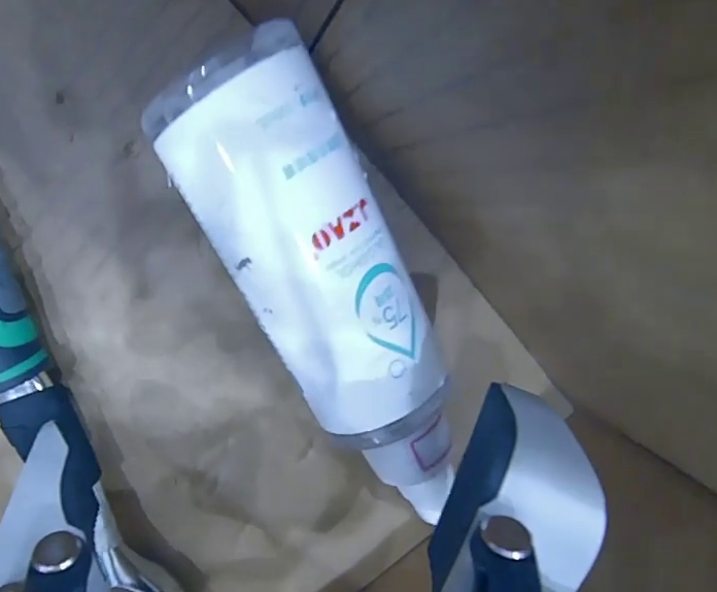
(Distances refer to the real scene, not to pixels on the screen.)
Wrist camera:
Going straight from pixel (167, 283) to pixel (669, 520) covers 161 mm.
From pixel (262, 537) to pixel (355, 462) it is 48 mm.
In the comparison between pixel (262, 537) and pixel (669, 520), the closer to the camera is pixel (669, 520).
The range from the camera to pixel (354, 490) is 185 mm.
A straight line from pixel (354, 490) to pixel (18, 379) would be 123 mm long.
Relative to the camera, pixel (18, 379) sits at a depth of 126 mm.
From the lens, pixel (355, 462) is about 183 mm away.
